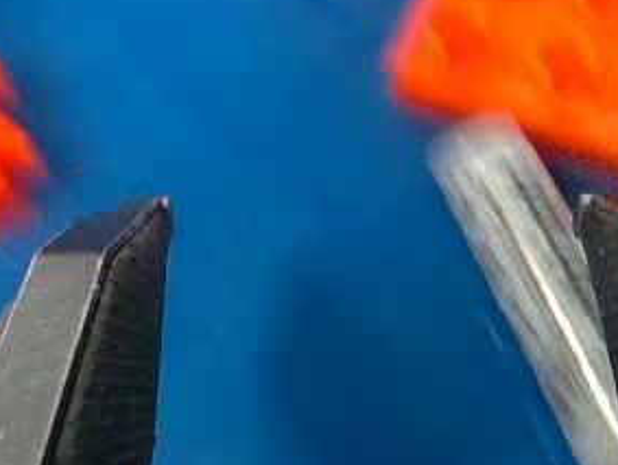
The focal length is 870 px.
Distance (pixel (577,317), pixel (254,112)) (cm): 5.6
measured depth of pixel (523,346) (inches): 4.6
